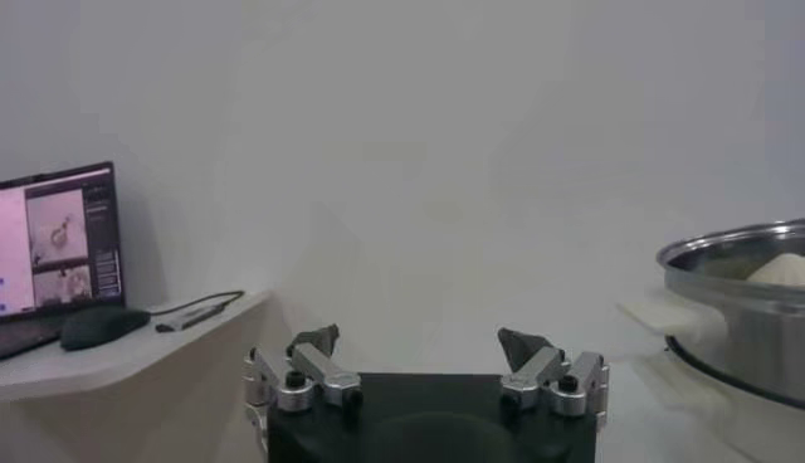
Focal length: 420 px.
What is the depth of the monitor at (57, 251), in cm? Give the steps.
True size ≈ 22.6 cm
Edges: (51, 173), (62, 309)
Size in pixels = sqrt((62 - 51)^2 + (309 - 173)^2) = 136 px
Depth = focal length * true size / size in pixels = 420 * 22.6 / 136 = 69.8 cm
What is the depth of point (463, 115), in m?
0.657
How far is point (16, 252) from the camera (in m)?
0.692
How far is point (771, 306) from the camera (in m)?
0.249
